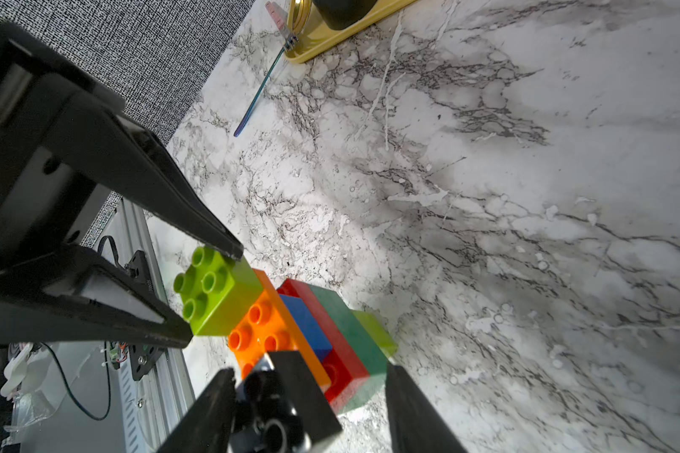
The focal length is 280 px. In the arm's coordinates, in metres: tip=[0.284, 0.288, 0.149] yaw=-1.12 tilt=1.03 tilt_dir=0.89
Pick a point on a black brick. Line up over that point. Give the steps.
Black brick: pixel (285, 418)
Where the gripper would land: (309, 387)
Gap right in the picture ~ -0.003 m
Gap up in the picture ~ -0.007 m
Picture right, in the arm's axes = (cos(yaw), sin(yaw)) = (cos(-1.12), sin(-1.12)) = (0.436, -0.900)
Picture up, in the arm's axes = (-sin(yaw), cos(yaw)) = (0.900, 0.436)
Move = gap right * picture right + gap up * picture up = -0.003 * (0.436, -0.900) + (-0.007) * (0.900, 0.436) = (-0.008, 0.000) m
Goal = tip + move = (0.284, 0.288) + (-0.008, 0.000) = (0.276, 0.288) m
Distance to move = sqrt((-0.008)**2 + 0.000**2) = 0.008 m
Lined up already (within 0.02 m)? 0.008 < 0.02, so yes
